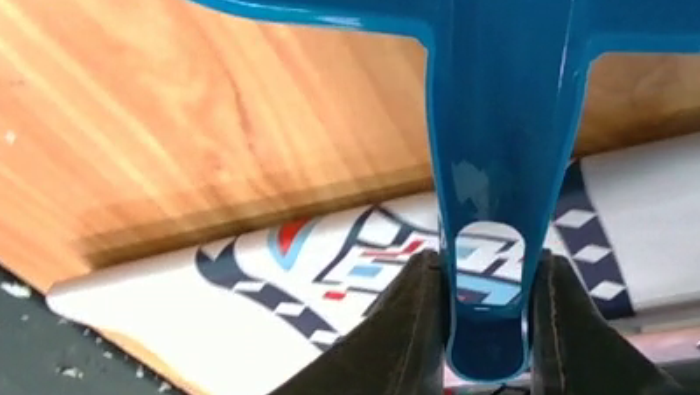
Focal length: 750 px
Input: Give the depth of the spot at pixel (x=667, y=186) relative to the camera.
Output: 14.3cm.
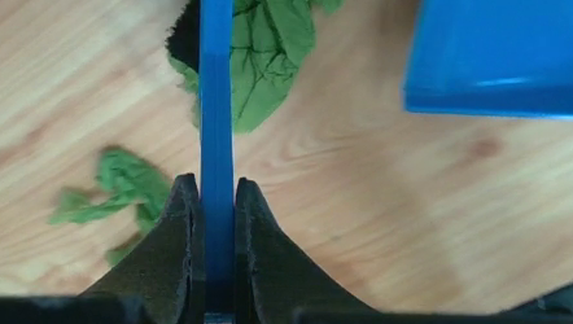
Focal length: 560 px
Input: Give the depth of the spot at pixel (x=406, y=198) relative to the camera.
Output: 30.2cm.
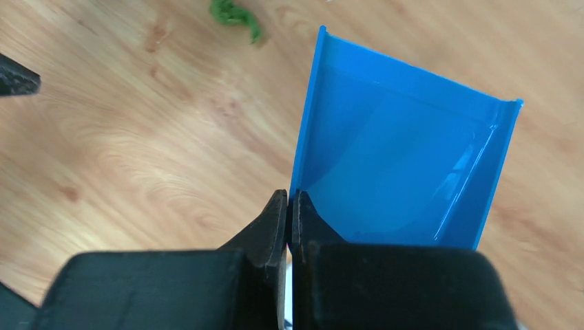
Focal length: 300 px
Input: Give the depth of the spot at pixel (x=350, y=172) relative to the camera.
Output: 16.6cm.
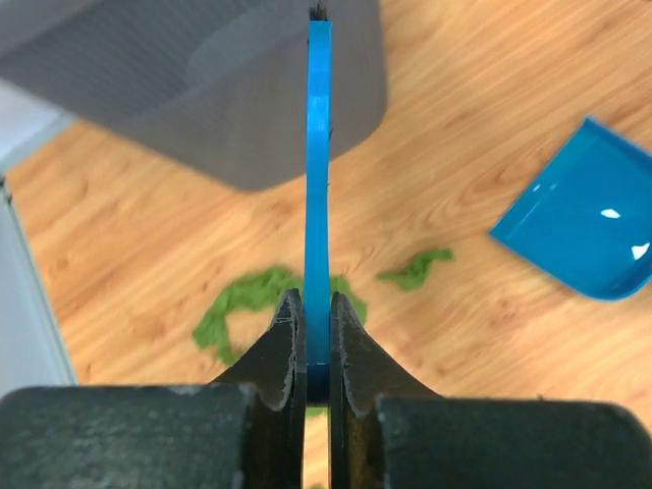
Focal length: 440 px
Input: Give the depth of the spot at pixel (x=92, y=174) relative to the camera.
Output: 50.5cm.
